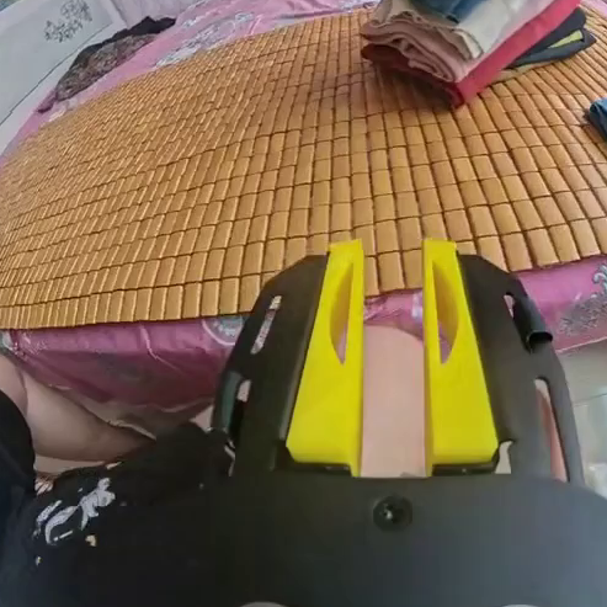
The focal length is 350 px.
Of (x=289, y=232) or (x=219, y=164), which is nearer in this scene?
(x=289, y=232)

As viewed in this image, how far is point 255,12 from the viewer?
0.98 meters

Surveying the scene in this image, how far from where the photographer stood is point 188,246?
0.44 metres

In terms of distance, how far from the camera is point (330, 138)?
455 millimetres

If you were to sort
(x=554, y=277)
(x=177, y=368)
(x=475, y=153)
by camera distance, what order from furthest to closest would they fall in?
(x=177, y=368) → (x=475, y=153) → (x=554, y=277)

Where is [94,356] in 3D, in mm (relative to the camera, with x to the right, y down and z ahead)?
(-321, 89, 493)

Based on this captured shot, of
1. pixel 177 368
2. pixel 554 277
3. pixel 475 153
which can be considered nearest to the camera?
pixel 554 277

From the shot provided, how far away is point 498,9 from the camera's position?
268 mm

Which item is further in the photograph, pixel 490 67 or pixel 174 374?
pixel 174 374

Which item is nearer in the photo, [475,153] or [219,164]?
[475,153]

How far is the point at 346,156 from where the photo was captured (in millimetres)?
425

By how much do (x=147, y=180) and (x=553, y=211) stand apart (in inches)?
24.61

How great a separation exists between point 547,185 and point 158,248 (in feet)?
1.64

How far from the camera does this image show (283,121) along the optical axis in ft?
1.70

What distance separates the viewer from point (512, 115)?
1.183 feet

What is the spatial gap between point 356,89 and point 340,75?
7.8 centimetres

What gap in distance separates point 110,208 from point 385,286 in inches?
20.22

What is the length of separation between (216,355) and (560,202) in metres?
0.43

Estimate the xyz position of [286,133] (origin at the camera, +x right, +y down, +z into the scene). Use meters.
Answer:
(-0.036, -0.258, 0.495)

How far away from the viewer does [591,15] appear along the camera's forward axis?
17.18 inches

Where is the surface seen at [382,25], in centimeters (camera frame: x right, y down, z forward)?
(9.5, -40.7, 39.1)

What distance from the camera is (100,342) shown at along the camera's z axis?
0.47 m
